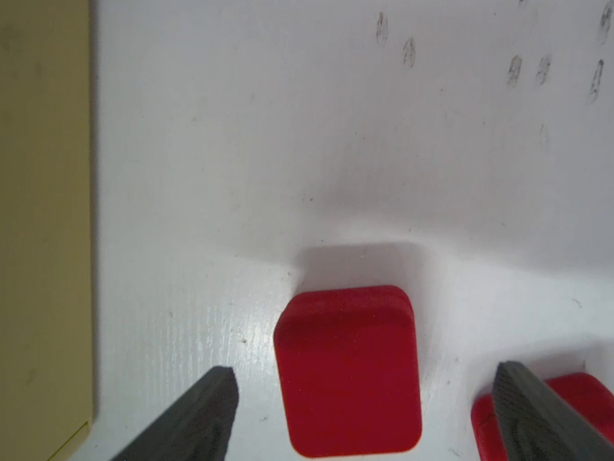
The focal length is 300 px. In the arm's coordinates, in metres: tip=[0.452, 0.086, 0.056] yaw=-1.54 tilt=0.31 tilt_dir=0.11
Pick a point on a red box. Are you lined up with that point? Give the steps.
Red box: at (347, 370)
Where the gripper would land: (348, 341)
Gap right in the image ≈ 0.000 m
Gap up in the image ≈ -0.011 m
Image right, in the arm's axes = (cos(yaw), sin(yaw)) = (cos(-1.54), sin(-1.54)) = (0.031, -1.000)
Image up, in the arm's axes = (-sin(yaw), cos(yaw)) = (1.000, 0.031)
Move = gap right · image right + gap up · image up = 0.000 · (0.031, -1.000) + (-0.011) · (1.000, 0.031) = (-0.011, 0.000) m
New position = tip + move = (0.452, 0.086) + (-0.011, 0.000) = (0.441, 0.086) m
Length of the move = √((-0.011)² + 0.000²) = 0.011 m
Lined up (within 0.02 m)? 0.011 < 0.02, so yes
